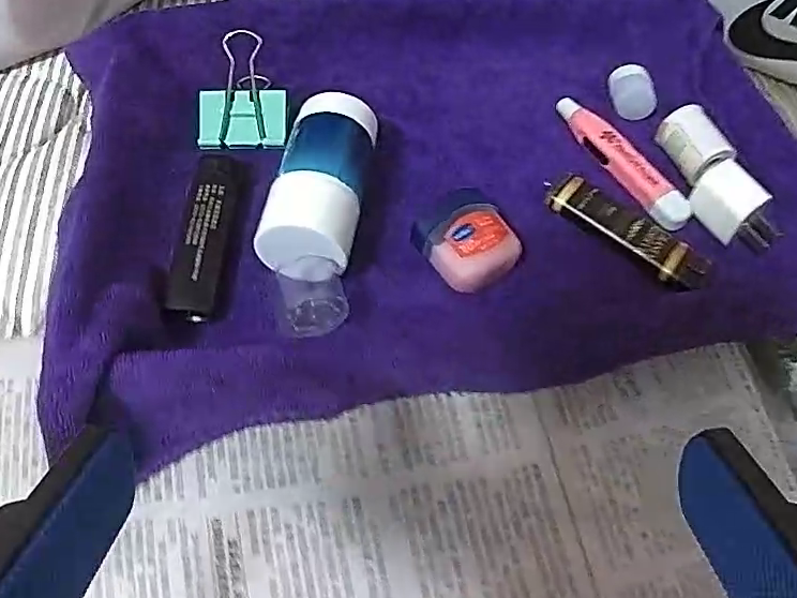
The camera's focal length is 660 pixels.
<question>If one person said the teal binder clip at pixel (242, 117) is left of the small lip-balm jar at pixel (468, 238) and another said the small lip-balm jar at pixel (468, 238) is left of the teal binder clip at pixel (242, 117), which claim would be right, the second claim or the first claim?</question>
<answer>The first claim.</answer>
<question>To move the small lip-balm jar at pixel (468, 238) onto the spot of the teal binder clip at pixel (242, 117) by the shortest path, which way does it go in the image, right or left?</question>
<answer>Left.</answer>
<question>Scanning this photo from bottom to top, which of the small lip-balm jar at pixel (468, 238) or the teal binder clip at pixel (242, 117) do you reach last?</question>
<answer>The teal binder clip.</answer>
